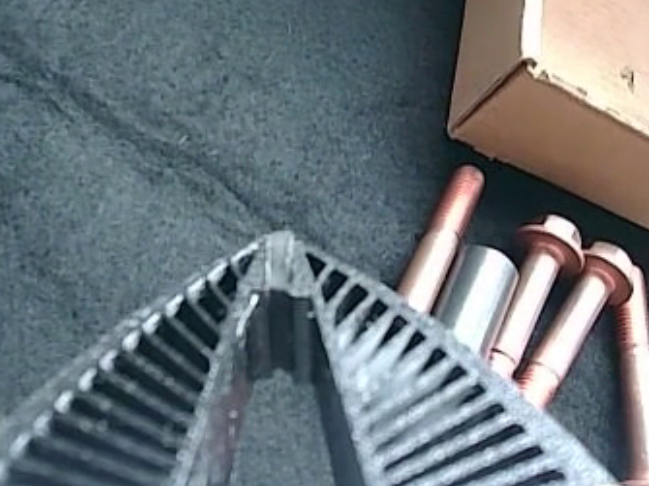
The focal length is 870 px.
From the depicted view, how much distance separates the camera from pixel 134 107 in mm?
271

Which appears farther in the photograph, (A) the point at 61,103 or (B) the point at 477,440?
(A) the point at 61,103

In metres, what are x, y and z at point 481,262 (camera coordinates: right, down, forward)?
(0.050, 0.006, 0.276)

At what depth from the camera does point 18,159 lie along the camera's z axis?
24.9 centimetres

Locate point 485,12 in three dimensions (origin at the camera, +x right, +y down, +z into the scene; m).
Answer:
(0.064, -0.091, 0.337)

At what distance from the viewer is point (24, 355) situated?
0.725 ft

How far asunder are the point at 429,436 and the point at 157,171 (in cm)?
18.2

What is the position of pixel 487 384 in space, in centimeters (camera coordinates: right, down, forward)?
(1.9, 1.6, 10.3)

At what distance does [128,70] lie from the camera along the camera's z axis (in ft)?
0.908

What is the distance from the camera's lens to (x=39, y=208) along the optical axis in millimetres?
244

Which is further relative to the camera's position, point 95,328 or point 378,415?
point 95,328

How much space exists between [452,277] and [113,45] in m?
0.131

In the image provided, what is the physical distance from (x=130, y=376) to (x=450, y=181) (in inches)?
8.28

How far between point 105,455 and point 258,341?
0.104 feet

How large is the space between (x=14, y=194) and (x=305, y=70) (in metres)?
0.111

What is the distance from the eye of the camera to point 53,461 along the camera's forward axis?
94 millimetres

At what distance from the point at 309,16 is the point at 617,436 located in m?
0.182

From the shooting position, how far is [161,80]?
280 mm

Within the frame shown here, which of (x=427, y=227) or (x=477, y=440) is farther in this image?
(x=427, y=227)

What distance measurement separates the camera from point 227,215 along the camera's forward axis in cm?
26.3

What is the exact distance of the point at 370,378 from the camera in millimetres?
106
